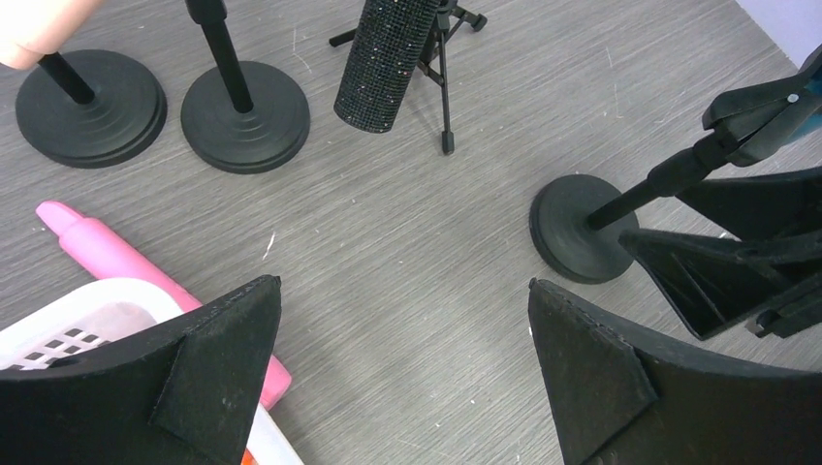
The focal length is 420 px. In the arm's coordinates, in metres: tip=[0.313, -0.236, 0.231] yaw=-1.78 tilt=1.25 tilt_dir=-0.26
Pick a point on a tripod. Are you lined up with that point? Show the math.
Tripod: at (481, 21)
Where the gripper would land if it went straight down: (366, 348)
Error right in the image ~ 0.109 m
Error up in the image ~ 0.342 m
Image right, in the arm's axes = (cos(yaw), sin(yaw)) = (cos(-1.78), sin(-1.78)) = (-0.208, -0.978)
Image up, in the arm's axes = (-sin(yaw), cos(yaw)) = (0.978, -0.208)
Move = error right * image right + error up * image up = 0.109 * (-0.208, -0.978) + 0.342 * (0.978, -0.208) = (0.312, -0.178) m
Target = tip + move = (0.313, -0.236) + (0.312, -0.178) = (0.625, -0.414) m
Distance to move = sqrt(0.312**2 + (-0.178)**2) = 0.359 m
Lined up (within 0.02 m)? 0.359 >= 0.02, so no
